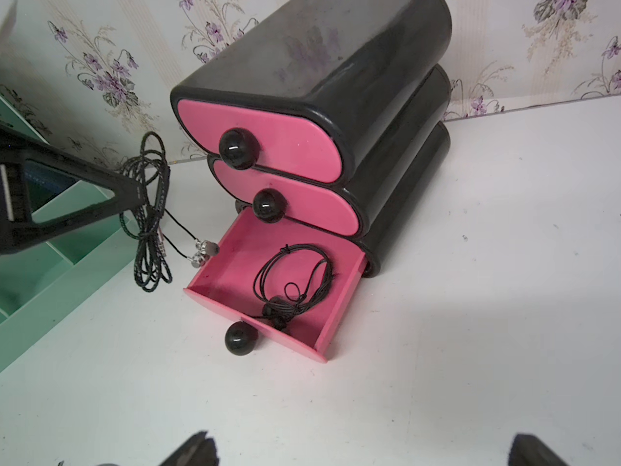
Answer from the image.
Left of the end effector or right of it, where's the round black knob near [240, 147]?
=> It's left for the round black knob near [240, 147].
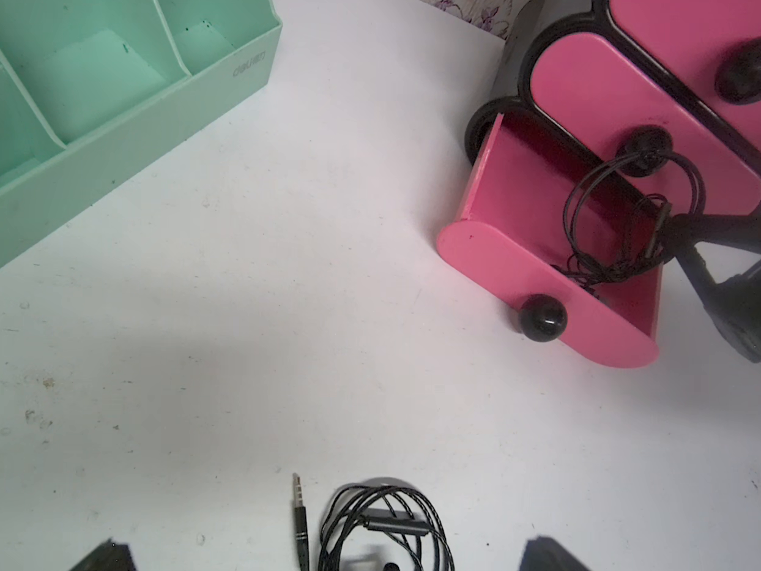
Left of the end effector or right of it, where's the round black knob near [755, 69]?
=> It's right for the round black knob near [755, 69].
